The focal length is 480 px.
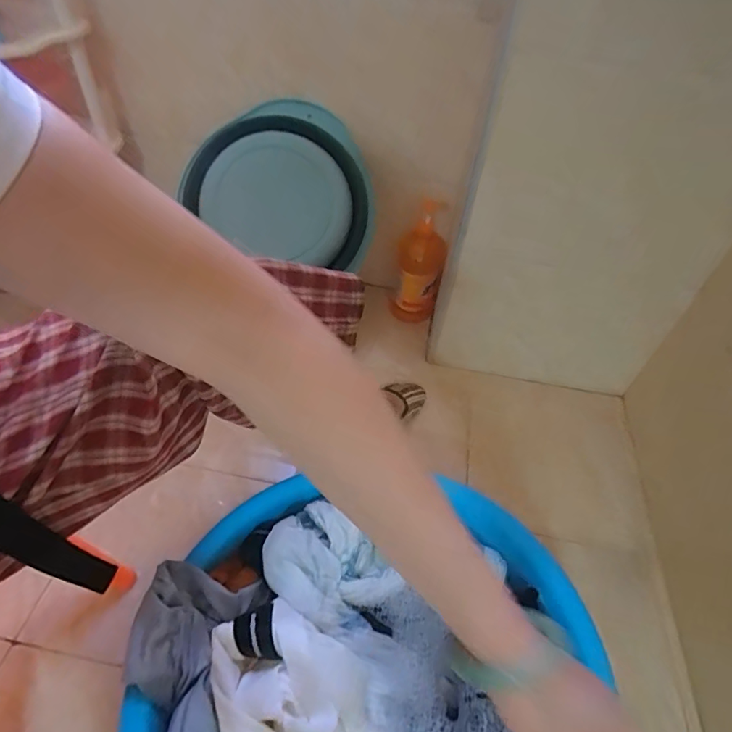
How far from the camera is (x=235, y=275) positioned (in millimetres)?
235

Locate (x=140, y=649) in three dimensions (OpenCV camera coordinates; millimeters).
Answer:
(-225, 283, 477)

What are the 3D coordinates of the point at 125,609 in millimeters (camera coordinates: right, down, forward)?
(-340, 344, 676)

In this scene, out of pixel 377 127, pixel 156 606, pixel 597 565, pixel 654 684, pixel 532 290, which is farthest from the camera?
pixel 377 127

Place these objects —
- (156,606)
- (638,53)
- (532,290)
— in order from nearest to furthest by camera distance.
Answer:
(156,606), (638,53), (532,290)

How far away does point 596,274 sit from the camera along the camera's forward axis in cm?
84.3

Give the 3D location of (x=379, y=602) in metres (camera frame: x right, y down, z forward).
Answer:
(0.016, 0.283, 0.570)

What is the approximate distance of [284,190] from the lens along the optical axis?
951 mm

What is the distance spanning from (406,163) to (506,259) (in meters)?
0.316

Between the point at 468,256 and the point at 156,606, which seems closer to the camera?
the point at 156,606

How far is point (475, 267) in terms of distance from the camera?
90.2cm

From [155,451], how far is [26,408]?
11.0 cm

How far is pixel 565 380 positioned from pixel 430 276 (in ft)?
1.180

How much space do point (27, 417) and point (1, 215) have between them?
0.300 metres

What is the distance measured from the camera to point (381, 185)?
105.2 cm

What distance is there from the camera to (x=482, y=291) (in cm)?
93.8

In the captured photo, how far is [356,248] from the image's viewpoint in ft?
3.121

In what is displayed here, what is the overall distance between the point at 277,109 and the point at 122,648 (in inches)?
35.78

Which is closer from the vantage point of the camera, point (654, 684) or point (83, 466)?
point (83, 466)

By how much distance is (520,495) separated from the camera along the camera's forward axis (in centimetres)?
86.0

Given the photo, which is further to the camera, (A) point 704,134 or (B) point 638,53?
(A) point 704,134

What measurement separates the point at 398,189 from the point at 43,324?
2.573ft

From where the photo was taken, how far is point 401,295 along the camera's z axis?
1086mm
